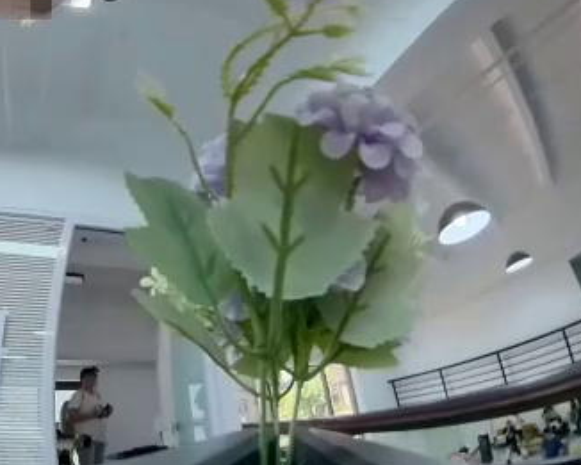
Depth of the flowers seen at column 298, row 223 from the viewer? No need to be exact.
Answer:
~0.10 metres
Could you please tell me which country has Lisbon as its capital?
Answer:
Lisbon is the capital of Portugal.
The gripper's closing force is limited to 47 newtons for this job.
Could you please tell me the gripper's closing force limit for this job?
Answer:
The closing force limit is 47 newtons.
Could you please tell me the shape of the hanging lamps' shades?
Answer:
Rounded, like a dome
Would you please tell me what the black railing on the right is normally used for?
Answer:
It is normally used to keep people from falling over an edge.
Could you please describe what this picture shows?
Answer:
A sprig of purple flowers with broad green leaves stands close to the camera in a bright indoor space, with a person standing in the background on the left.
